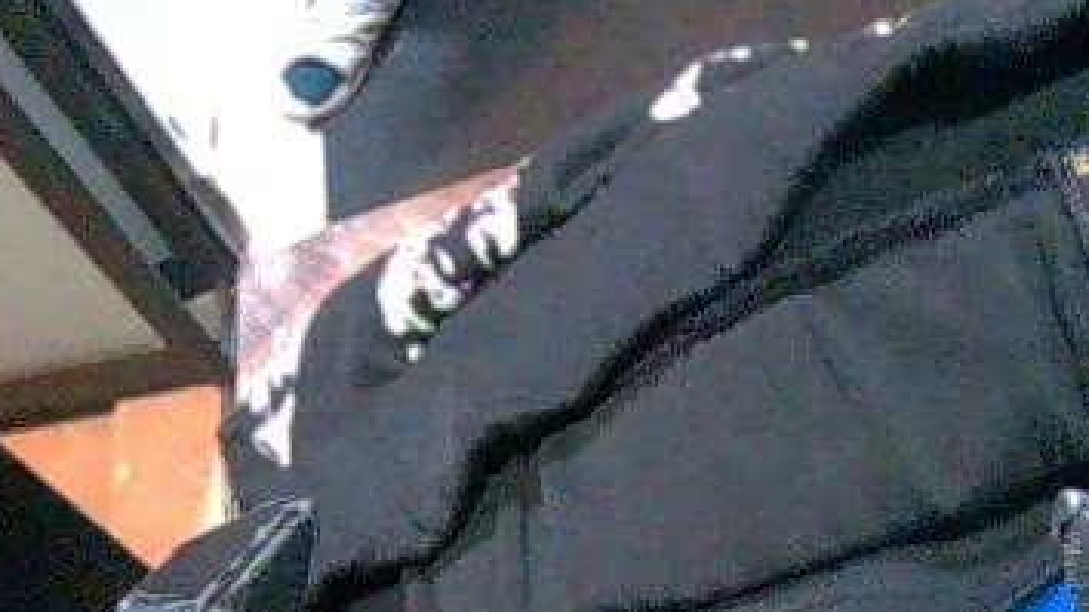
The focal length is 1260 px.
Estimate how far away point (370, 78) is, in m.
1.193
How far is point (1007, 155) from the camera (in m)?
0.216
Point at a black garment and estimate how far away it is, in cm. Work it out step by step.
Location: (739, 450)
Opposite edges: (807, 53), (1032, 589)
Span in the image = √((1032 - 807)² + (589 - 53)²) = 581 px
Physical span ≈ 10.5 cm
Depth = focal length · physical span / span in the image = 1260 · 10.5 / 581 = 22.8 cm
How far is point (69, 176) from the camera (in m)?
0.904
